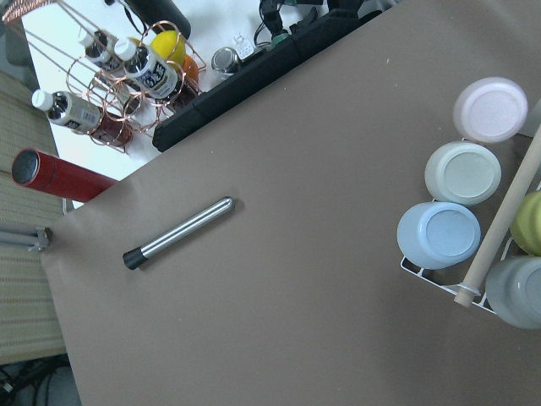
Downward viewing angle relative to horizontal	68°
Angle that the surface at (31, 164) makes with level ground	1°
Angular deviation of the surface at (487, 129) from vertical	67°
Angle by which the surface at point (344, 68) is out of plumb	90°
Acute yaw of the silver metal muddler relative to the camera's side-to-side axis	27°
